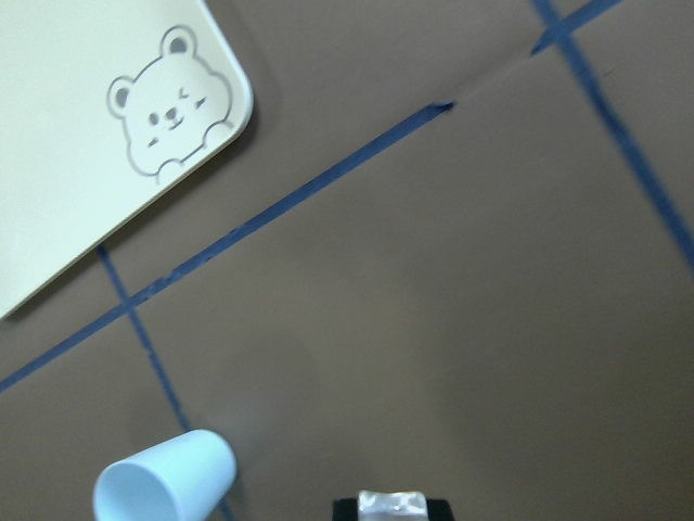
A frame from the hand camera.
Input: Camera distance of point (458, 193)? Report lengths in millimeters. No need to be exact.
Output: 331
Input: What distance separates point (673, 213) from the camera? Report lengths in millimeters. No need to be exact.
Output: 290
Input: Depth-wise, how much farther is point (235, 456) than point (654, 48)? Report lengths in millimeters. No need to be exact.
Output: 122
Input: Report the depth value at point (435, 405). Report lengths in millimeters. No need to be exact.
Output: 348
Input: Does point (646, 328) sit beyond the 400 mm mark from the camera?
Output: no
